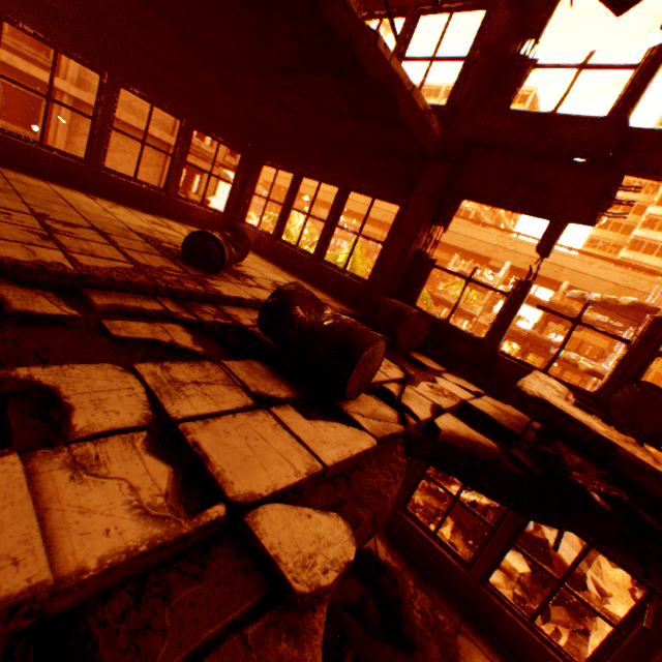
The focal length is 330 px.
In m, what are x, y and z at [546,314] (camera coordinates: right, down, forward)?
(18.65, -1.39, 28.62)

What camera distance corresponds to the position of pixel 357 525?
57.2 inches

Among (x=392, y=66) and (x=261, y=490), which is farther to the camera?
(x=392, y=66)

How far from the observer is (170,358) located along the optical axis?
7.03 ft

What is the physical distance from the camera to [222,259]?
13.1 feet

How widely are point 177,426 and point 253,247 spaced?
271 inches

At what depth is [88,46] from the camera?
17.2 feet

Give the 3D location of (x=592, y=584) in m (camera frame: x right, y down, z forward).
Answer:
(11.61, 11.29, 14.71)

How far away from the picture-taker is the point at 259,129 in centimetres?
755

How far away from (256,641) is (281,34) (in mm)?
4634

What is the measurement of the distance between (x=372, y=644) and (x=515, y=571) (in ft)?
50.9

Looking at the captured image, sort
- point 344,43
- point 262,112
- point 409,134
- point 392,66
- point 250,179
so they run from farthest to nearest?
point 250,179
point 262,112
point 409,134
point 392,66
point 344,43

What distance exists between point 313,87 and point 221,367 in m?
4.05

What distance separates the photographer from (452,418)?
2863 mm

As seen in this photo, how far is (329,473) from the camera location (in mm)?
1727

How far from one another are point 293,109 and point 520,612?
26.6 ft

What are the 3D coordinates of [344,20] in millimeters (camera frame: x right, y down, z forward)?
(126, -2804, 2986)

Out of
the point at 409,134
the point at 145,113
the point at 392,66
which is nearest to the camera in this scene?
the point at 392,66

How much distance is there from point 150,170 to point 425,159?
1853cm

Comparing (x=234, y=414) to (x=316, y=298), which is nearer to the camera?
(x=234, y=414)

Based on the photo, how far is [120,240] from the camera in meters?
3.82

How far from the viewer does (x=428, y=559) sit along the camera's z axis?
5.05 meters

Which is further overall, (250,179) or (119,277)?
(250,179)
